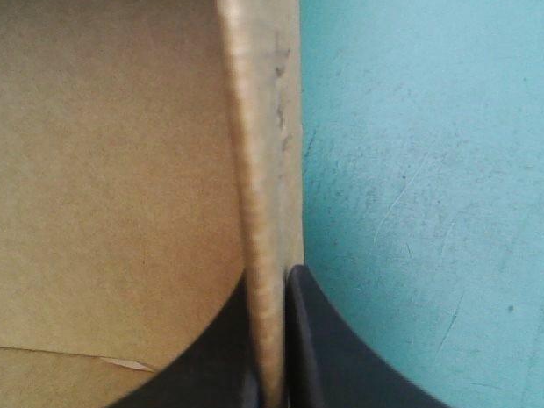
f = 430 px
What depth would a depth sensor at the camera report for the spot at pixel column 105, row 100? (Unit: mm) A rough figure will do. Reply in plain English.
The camera is 165 mm from the spot at pixel column 105, row 100.
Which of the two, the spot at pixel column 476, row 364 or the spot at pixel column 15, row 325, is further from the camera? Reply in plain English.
Farther: the spot at pixel column 476, row 364
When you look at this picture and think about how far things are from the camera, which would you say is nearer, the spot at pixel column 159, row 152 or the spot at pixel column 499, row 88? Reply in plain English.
The spot at pixel column 159, row 152 is closest.
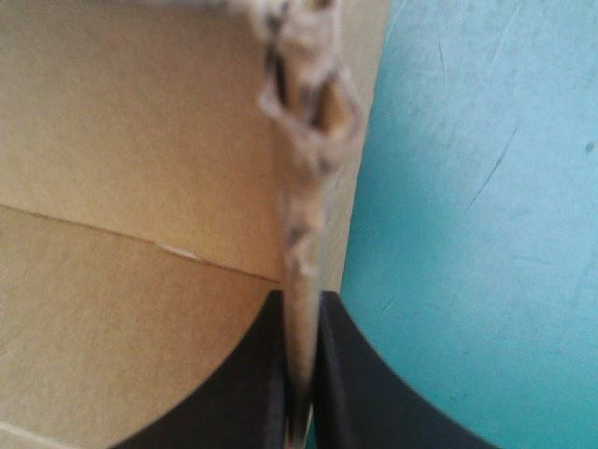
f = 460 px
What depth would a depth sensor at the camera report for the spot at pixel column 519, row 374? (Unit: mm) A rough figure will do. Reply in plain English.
The camera is 224 mm from the spot at pixel column 519, row 374.
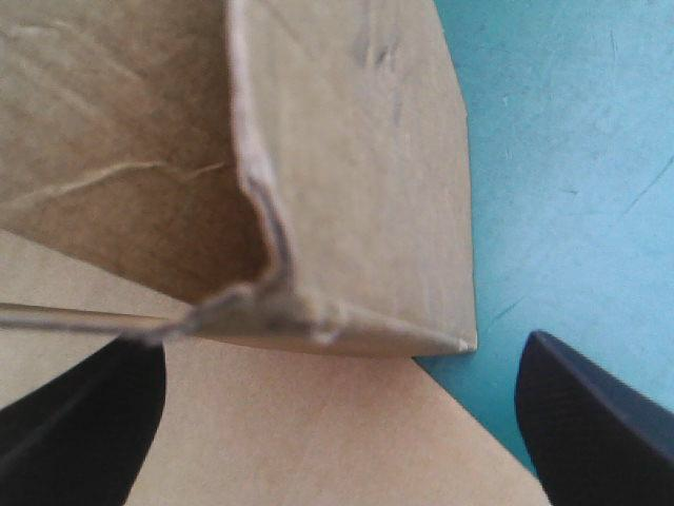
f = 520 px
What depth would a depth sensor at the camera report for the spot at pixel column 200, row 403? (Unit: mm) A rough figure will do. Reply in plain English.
The camera is 238 mm from the spot at pixel column 200, row 403.
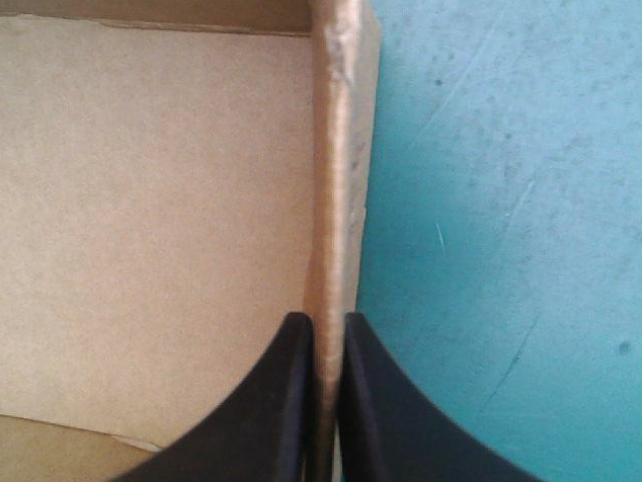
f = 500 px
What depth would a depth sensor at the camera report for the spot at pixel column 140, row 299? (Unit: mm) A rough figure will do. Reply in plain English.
The camera is 214 mm from the spot at pixel column 140, row 299.
